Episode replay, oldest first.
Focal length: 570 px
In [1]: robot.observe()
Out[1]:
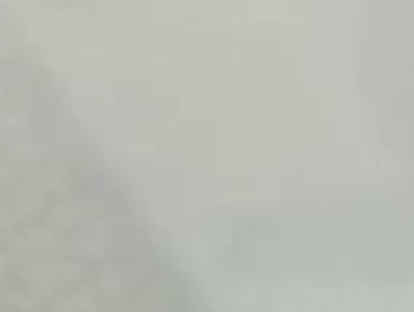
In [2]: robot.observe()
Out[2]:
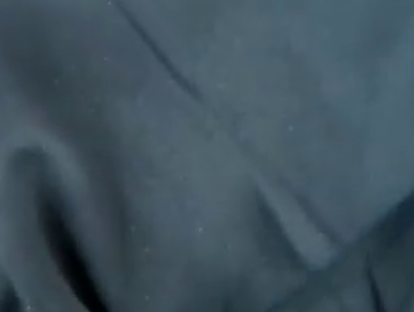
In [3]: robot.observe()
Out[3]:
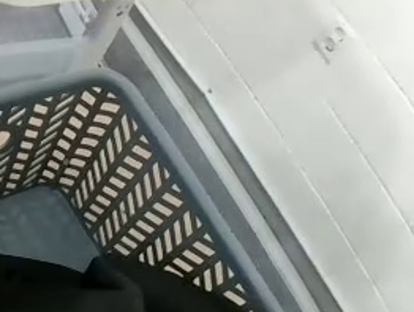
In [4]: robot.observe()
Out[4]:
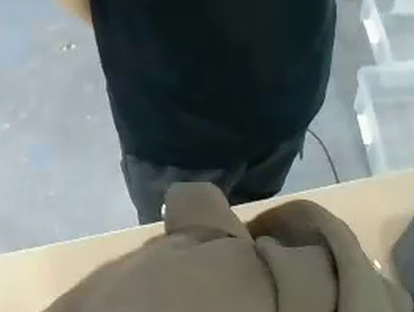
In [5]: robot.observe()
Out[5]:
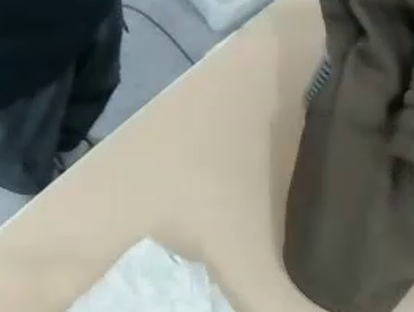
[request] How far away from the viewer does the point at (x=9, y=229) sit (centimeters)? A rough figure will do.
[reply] around 52 cm
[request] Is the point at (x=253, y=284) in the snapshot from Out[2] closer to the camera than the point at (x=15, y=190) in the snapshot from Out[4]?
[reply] yes
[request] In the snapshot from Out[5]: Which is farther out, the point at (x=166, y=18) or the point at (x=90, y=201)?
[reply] the point at (x=166, y=18)
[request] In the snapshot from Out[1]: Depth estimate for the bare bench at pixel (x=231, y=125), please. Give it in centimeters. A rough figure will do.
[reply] around 27 cm
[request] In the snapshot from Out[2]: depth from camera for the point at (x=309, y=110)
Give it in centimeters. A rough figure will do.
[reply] around 11 cm
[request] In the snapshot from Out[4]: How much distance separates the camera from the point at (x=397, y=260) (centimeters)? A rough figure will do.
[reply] around 70 cm
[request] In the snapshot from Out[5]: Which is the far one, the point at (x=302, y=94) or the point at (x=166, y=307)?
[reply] the point at (x=302, y=94)
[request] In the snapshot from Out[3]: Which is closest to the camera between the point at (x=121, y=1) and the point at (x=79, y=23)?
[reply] the point at (x=121, y=1)
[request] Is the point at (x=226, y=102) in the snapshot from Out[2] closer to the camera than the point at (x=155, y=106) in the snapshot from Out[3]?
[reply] yes
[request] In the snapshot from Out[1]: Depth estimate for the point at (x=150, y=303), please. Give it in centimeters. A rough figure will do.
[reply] around 24 cm
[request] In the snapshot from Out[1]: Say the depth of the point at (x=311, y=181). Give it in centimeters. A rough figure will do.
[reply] around 26 cm
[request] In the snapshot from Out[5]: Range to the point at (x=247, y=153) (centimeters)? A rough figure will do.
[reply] around 57 cm
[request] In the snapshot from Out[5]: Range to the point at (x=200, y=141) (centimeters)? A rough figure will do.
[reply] around 57 cm
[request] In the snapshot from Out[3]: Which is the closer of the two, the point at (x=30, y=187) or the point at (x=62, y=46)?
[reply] the point at (x=30, y=187)
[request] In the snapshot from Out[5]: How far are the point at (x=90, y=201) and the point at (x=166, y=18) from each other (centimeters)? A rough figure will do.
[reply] around 112 cm
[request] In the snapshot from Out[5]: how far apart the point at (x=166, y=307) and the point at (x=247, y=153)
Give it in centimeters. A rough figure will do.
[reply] around 17 cm
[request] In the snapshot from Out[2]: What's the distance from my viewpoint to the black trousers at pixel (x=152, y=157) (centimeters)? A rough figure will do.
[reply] around 10 cm
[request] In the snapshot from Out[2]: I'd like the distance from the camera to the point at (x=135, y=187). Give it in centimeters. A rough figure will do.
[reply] around 10 cm
